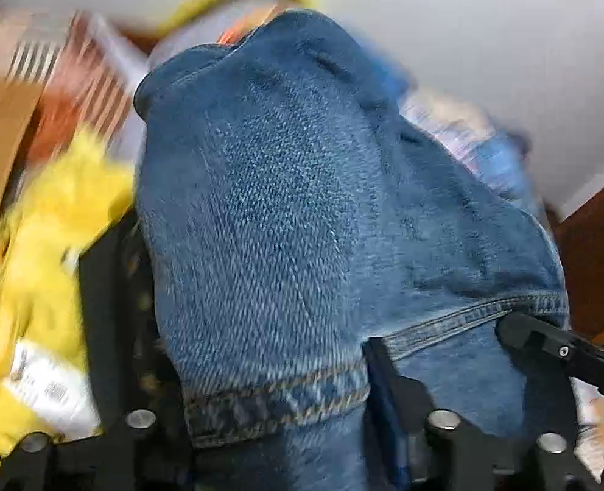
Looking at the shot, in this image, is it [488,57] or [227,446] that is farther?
[488,57]

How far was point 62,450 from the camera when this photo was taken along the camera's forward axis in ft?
0.213

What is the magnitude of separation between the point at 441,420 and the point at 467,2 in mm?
1449

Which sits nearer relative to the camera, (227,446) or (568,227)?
(227,446)

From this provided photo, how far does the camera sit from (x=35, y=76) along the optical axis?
0.467 m

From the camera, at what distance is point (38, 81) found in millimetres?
430

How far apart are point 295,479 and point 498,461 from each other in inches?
1.93

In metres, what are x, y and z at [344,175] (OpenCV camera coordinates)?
(0.013, -0.022, 0.114)

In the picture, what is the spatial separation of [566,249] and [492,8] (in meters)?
1.591

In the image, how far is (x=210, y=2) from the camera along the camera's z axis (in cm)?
104.2

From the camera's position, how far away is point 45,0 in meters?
0.877

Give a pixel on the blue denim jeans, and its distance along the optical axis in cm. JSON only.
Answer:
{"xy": [293, 203], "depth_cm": 10.1}

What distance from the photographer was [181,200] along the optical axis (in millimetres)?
100

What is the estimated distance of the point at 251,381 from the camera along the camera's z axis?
0.079 meters

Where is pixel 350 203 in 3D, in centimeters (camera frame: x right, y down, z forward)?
(1.5, -1.3, 11.1)

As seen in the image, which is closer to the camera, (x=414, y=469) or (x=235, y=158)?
(x=414, y=469)

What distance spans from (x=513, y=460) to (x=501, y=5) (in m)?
1.517

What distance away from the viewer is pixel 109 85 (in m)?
0.534
